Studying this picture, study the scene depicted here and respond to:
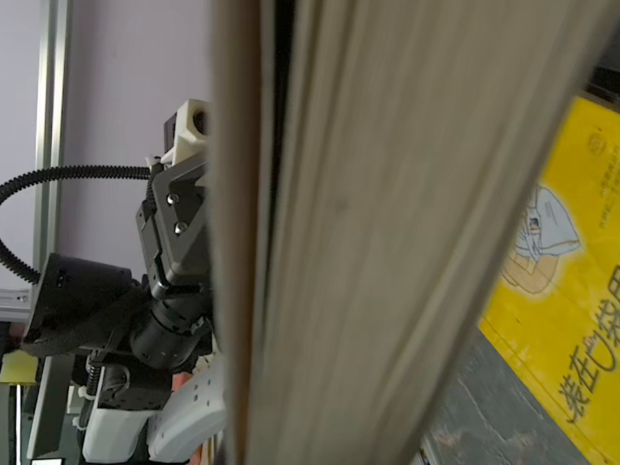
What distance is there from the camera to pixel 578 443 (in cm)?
24.9

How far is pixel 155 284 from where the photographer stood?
267 mm

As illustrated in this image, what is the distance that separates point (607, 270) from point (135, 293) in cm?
27.9

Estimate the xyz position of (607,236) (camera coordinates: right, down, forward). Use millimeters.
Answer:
(136, 0, 224)

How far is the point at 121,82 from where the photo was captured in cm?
58.5

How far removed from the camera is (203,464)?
0.079 meters

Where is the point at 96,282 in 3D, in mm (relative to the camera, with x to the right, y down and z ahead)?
(-147, 31, 317)

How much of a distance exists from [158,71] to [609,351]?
1.811 ft

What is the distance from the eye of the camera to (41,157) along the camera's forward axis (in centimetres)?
59.6

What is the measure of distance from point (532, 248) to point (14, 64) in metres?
0.606

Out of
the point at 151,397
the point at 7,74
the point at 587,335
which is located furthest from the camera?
the point at 7,74

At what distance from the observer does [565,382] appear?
0.253 metres

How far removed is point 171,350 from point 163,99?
0.392 meters

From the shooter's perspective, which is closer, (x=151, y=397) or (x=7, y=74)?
(x=151, y=397)

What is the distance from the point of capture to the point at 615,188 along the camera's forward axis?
0.218 meters

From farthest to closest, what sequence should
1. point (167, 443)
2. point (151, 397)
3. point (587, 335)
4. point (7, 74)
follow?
point (7, 74) → point (167, 443) → point (151, 397) → point (587, 335)

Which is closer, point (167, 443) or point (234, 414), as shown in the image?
point (234, 414)

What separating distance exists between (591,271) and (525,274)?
3.5 cm

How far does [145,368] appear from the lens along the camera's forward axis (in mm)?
348

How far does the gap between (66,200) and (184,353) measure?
17.62 inches

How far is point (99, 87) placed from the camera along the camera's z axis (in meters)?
0.584

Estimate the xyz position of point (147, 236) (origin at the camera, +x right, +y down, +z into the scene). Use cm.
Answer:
(-9.7, 0.1, 27.1)

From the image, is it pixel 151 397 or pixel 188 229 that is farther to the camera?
pixel 151 397
